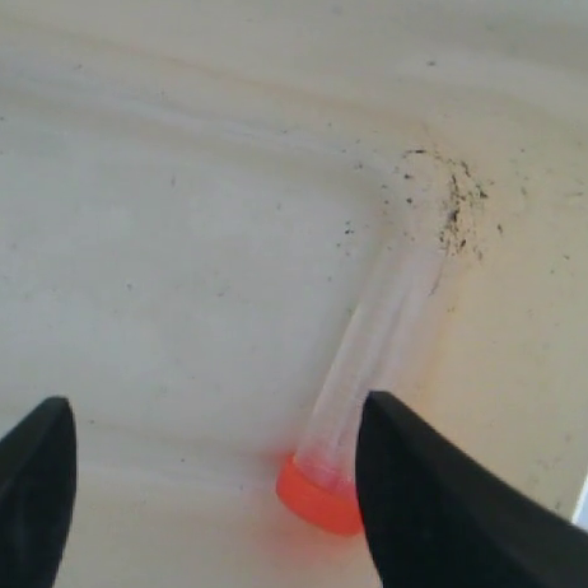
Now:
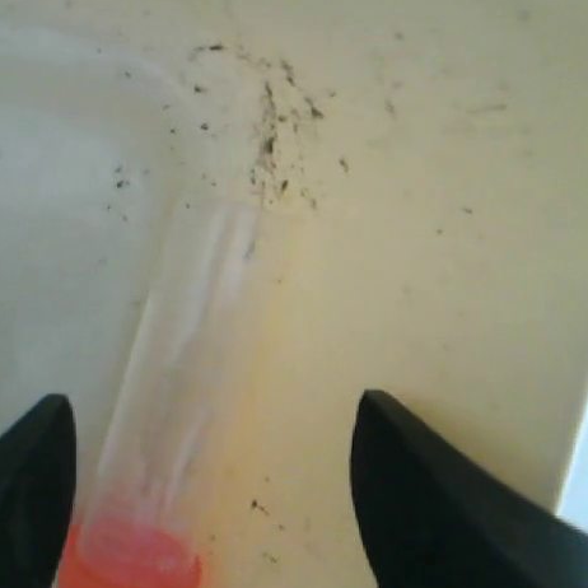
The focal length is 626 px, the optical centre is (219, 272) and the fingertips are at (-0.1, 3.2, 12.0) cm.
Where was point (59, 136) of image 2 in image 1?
[312, 199]
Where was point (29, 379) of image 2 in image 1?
[277, 346]
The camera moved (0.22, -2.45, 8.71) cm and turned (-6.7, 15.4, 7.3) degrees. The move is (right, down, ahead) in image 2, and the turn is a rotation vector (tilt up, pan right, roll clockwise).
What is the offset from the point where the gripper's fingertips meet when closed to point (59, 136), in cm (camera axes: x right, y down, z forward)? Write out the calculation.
Match in image 1: (312, 199)
Lens distortion: small
Without the rotation = (312, 199) rotated by (6.7, -15.4, -7.3) degrees = (128, 123)
Disparity in x = 128 - 59 = 69 px
Pixels from centre = 128 - 219 = -91 px
Depth = (focal length × move right - pixels from centre × move ahead) / disparity = (626 × 0.22 - (-91) × 8.71) / 69 = (137.72 - (-792.61)) / 69 = 930.33 / 69 = 13.5 cm
Right of the camera = (x - centre x) × depth / focal length = (59 - 219) × 13.5 / 626 = -3.5 cm
Down from the camera = (y - centre y) × depth / focal length = (136 - 272) × 13.5 / 626 = -2.9 cm
From the fingertips = (right, down, depth) - fingertips = (-3.5, -2.9, 13.5) - (-0.1, 3.2, 12.0) = (-3.4, -6.1, 1.5) cm
Between the fingers? no
